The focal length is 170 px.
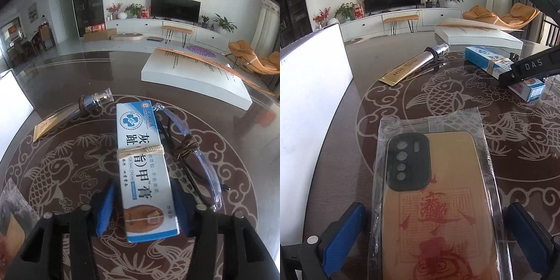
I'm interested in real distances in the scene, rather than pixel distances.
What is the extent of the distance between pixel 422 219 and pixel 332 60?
0.205 meters

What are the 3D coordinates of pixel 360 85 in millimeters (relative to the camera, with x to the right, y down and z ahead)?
(-87, -80, 226)

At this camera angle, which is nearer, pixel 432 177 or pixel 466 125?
pixel 432 177

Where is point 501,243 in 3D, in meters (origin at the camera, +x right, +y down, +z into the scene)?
(0.047, 0.060, 0.076)

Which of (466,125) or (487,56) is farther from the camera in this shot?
(487,56)

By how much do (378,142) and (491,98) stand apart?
13.8 cm

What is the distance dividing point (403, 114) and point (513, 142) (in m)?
0.112

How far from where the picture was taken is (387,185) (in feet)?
0.360

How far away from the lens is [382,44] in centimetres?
35.9

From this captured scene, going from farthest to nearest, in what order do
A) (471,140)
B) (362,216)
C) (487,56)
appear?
(487,56), (471,140), (362,216)

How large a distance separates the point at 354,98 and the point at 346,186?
4.93 inches

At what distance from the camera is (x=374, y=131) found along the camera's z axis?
0.528ft

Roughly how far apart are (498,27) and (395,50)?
295mm

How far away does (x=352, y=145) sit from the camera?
0.152 m

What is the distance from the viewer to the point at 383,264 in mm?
75

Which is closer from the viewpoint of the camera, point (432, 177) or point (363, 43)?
point (432, 177)

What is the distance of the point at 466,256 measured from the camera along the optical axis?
7.2 cm

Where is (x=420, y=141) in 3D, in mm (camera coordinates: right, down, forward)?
(1, 1, 130)

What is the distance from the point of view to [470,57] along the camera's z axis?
24.3 cm

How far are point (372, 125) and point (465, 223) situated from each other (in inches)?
5.00

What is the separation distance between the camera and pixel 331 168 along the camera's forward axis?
13.8 centimetres

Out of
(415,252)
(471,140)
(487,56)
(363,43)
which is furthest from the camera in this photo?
(363,43)

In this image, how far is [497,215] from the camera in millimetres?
88
